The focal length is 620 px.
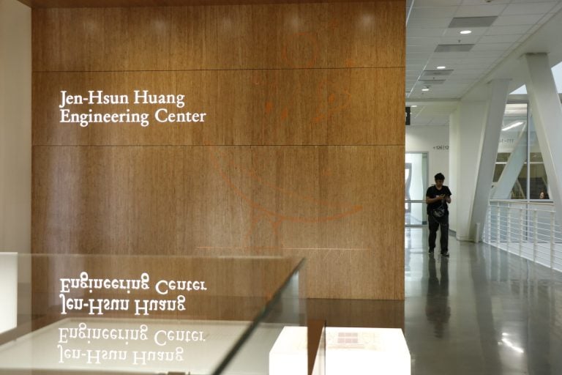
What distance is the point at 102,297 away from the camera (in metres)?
5.02

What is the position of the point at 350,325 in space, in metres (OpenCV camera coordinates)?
(0.62, 1.24, 5.61)

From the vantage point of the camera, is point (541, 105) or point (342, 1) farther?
point (541, 105)

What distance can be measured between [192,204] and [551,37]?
5807 millimetres

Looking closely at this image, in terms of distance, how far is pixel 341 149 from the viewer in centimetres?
705

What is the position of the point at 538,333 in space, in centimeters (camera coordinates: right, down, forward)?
(225, 127, 542)

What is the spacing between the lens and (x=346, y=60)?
704 centimetres

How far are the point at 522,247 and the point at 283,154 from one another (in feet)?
24.9

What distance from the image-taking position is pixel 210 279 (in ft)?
11.0

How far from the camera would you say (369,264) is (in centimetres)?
708

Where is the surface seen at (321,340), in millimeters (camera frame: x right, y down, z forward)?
(153, 573, 2334)

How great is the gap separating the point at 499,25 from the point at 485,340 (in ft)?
16.6

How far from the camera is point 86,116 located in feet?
23.9

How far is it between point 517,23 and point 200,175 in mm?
4811

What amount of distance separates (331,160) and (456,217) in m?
9.53

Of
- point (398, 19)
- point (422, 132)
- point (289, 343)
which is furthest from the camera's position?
point (422, 132)

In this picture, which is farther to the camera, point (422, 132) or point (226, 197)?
point (422, 132)

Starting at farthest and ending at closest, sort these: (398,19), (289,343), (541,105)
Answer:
(541,105), (398,19), (289,343)

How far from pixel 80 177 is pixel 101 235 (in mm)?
722

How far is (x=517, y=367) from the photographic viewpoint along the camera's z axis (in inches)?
173

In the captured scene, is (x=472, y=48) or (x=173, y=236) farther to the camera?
(x=472, y=48)

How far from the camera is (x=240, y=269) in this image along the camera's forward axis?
261 centimetres

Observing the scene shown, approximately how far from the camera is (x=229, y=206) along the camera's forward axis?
7160mm
